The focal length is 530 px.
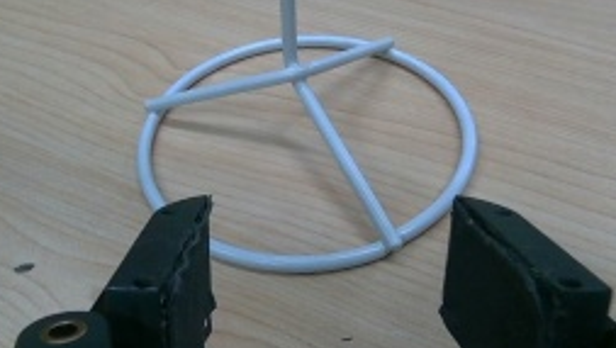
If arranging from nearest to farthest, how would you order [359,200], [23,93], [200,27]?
[359,200], [23,93], [200,27]

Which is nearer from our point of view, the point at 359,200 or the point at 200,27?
the point at 359,200

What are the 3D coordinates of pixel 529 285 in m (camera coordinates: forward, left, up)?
(0.076, -0.032, -0.016)

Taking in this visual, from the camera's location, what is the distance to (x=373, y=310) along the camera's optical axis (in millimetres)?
164

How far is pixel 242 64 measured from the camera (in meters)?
0.257

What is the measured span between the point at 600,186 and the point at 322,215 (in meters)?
0.101

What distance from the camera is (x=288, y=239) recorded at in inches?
7.25

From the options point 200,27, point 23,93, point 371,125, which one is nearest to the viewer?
point 371,125

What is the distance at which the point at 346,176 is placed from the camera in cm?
18.7

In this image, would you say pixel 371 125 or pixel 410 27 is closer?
pixel 371 125

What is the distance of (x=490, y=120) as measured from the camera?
0.222 meters

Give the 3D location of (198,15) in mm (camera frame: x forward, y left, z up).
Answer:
(293, 61, 87)

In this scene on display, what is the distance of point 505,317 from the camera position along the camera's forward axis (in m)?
0.082

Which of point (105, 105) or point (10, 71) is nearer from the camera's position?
point (105, 105)

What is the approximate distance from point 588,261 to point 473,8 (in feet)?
0.520

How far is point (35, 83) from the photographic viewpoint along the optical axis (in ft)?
0.842

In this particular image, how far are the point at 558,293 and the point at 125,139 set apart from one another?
0.631ft

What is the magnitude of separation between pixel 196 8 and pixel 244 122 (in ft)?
0.348

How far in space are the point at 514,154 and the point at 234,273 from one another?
11.6cm

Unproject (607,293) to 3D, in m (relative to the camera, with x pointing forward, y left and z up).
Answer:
(0.071, -0.040, -0.016)

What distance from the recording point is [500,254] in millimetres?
84

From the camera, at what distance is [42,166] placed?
21.6cm

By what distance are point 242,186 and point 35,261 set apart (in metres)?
0.079
